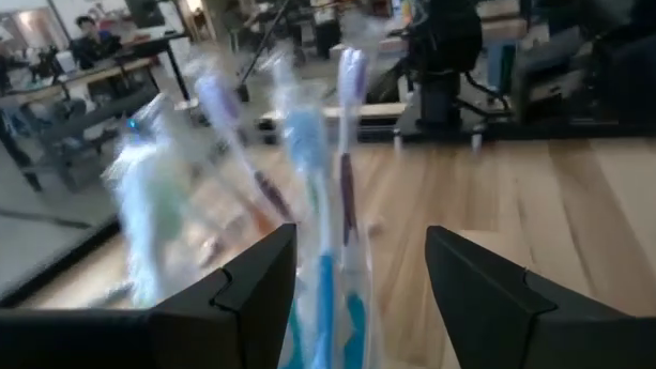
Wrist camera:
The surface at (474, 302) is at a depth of 8 cm.
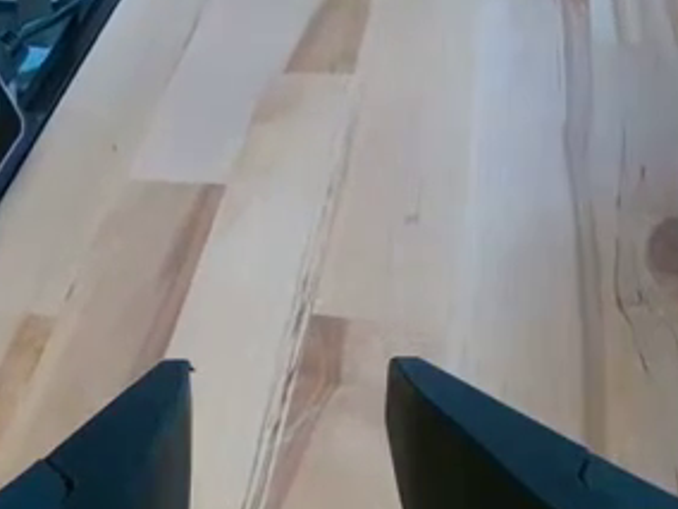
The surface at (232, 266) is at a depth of 27 cm.
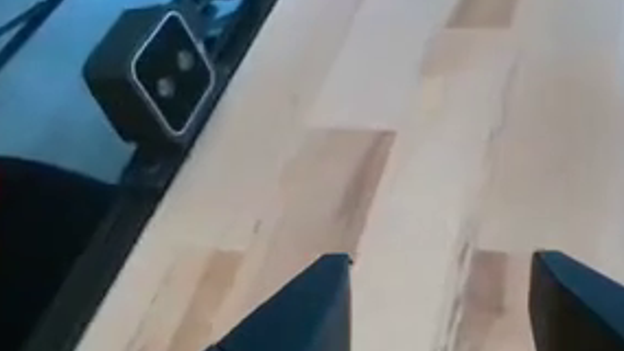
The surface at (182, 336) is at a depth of 26 cm.
